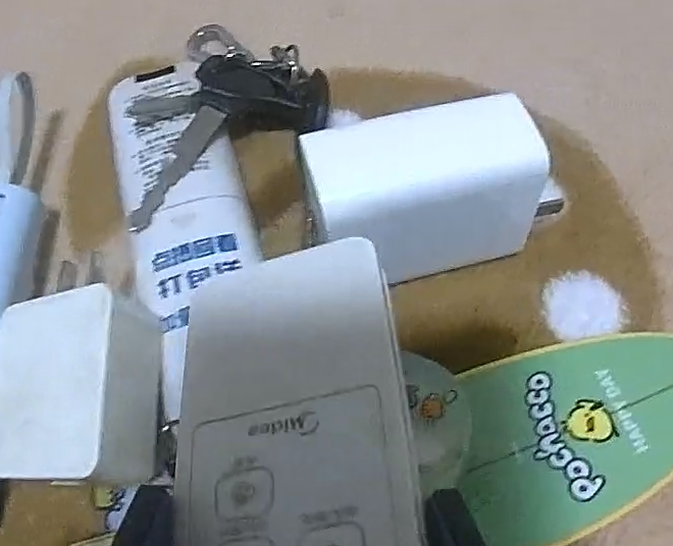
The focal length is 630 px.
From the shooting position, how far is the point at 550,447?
0.557 feet

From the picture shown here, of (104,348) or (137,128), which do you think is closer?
(104,348)

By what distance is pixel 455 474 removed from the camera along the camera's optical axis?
0.487 feet

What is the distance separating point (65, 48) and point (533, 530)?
0.289 metres

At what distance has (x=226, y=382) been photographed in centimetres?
13.5

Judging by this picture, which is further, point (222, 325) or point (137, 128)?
point (137, 128)

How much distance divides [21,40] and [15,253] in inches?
6.36

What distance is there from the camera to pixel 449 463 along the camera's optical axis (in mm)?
150

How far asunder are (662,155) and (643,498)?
14.5 centimetres

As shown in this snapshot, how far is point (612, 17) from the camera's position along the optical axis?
0.291 meters

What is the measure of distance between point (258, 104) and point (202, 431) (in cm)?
13.6

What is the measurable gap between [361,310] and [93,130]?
0.169 m

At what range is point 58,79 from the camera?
0.874 feet

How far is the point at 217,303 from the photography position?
0.151 meters

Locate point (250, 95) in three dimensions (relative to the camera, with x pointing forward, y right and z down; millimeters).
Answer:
(222, -30, -65)

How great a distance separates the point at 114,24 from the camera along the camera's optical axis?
28.7 centimetres

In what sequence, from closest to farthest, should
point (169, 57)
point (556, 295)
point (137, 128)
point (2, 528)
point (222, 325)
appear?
point (222, 325) → point (2, 528) → point (556, 295) → point (137, 128) → point (169, 57)

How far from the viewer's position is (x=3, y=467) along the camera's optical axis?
155 mm

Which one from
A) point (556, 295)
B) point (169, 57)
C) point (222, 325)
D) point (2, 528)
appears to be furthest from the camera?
point (169, 57)

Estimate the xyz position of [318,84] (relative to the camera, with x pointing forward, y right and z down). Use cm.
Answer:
(22.6, -0.6, -7.0)

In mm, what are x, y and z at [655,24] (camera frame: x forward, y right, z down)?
(291, 172, -138)

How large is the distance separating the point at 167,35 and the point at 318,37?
7.2cm

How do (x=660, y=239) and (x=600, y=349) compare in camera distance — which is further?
(x=660, y=239)
